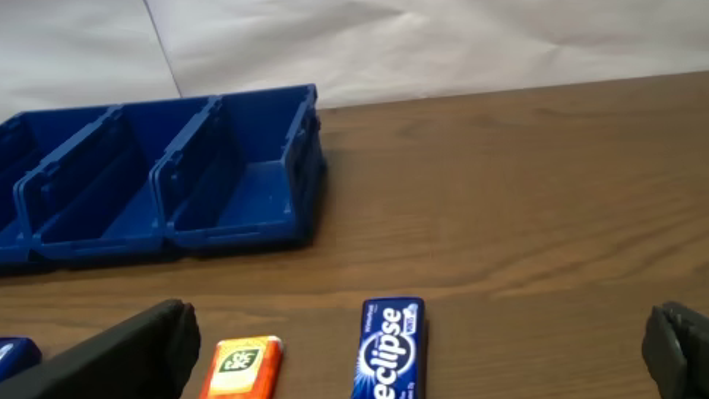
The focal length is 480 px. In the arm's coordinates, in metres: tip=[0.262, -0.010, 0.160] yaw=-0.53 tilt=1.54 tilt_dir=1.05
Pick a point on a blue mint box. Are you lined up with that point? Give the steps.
Blue mint box: at (392, 345)
Going straight down, the gripper lands: below the picture
Offset right in the picture: about -0.036 m
Offset up in the picture: about 0.107 m
Picture right, in the arm's axes = (cos(yaw), sin(yaw)) = (cos(-0.53), sin(-0.53)) = (0.863, -0.506)
Picture up, in the arm's axes = (-sin(yaw), cos(yaw)) = (0.506, 0.863)
Move = offset right * picture right + offset up * picture up = -0.036 * (0.863, -0.506) + 0.107 * (0.506, 0.863) = (0.023, 0.111) m
Goal = tip + move = (0.262, -0.010) + (0.023, 0.111) = (0.285, 0.101) m
Distance to move = sqrt(0.023^2 + 0.111^2) = 0.113 m
Lined up (within 0.02 m)? 0.113 >= 0.02, so no
